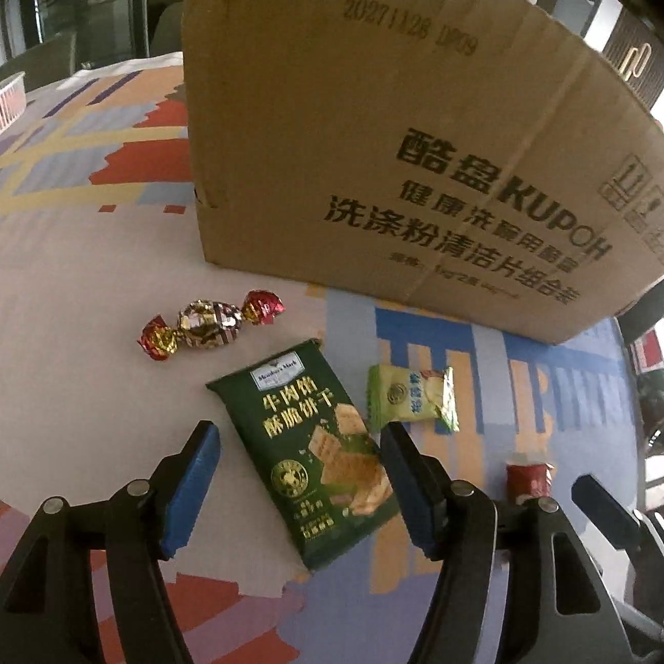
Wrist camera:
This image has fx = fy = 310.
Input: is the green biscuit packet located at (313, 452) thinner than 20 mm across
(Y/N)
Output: N
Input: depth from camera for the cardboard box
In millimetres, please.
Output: 74 mm
